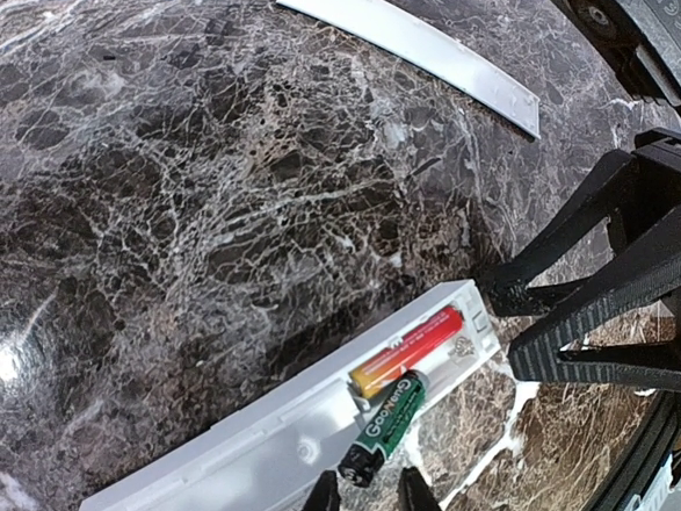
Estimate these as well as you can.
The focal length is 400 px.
**Question:** In a re-render with exponential distance fog, which would show stronger contrast, the white strip seen at <369, 18> or the dark green battery seen at <379, 438>?
**Answer:** The dark green battery.

**Question:** Turn the image upside down: which of the white strip seen at <369, 18> or the red battery seen at <388, 366> would now appear higher?
**Answer:** The red battery.

